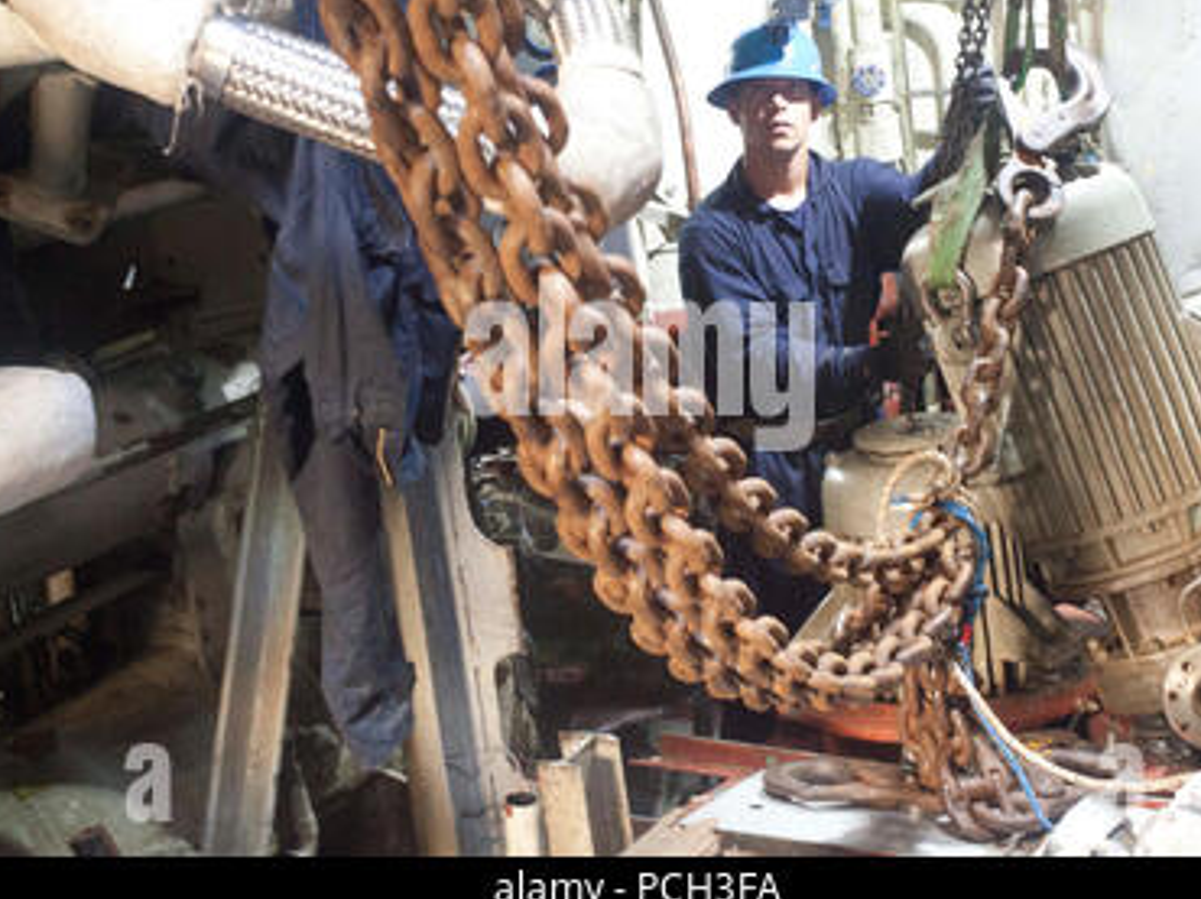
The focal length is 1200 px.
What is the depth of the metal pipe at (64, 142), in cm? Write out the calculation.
Opposite edges: (65, 70), (59, 194)
Physical size ≈ 16.1 cm
Size in pixels = √((65 − 59)² + (194 − 70)²) = 124 px
Distance = focal length × physical size / size in pixels = 1200 × 16.1 / 124 = 155.8 cm
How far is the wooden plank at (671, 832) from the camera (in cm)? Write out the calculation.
Opposite edges: (623, 851), (721, 850)
Physical size ≈ 13.0 cm
Size in pixels = √((721 − 623)² + (851 − 850)²) = 98 px
Distance = focal length × physical size / size in pixels = 1200 × 13.0 / 98 = 159.2 cm
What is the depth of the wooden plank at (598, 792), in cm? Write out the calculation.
Opposite edges: (589, 730), (614, 855)
Physical size ≈ 17.1 cm
Size in pixels = √((614 − 589)² + (855 − 730)²) = 127 px
Distance = focal length × physical size / size in pixels = 1200 × 17.1 / 127 = 161.6 cm
